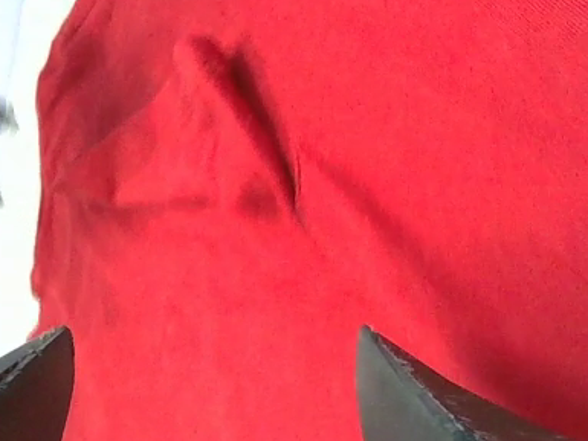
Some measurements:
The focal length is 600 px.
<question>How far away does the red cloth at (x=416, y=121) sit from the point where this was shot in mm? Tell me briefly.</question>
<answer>175 millimeters or so.</answer>
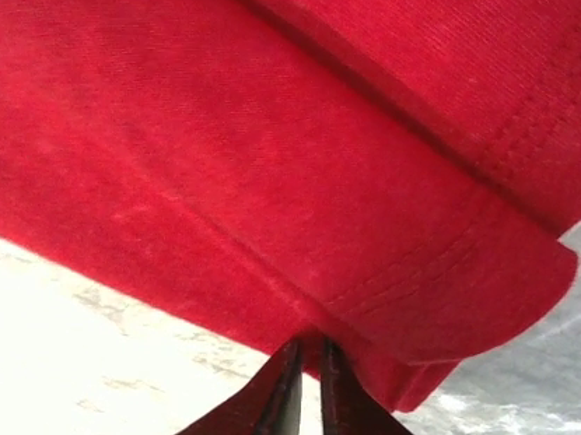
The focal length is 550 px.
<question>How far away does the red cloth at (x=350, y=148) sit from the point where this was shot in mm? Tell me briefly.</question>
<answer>105 millimeters or so.</answer>
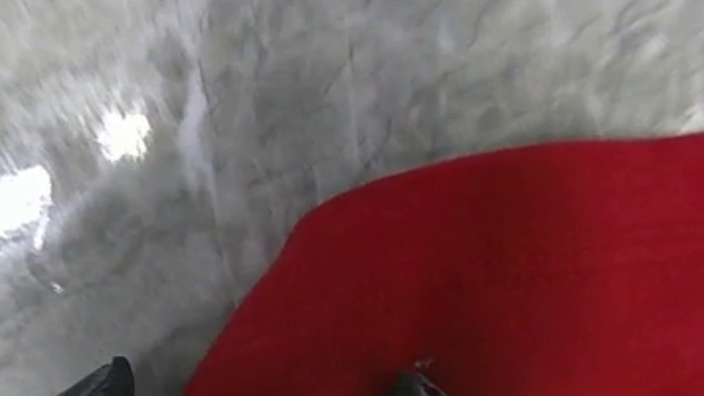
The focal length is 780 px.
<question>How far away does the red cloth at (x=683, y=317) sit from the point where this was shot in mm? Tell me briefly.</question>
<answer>161 millimeters or so.</answer>
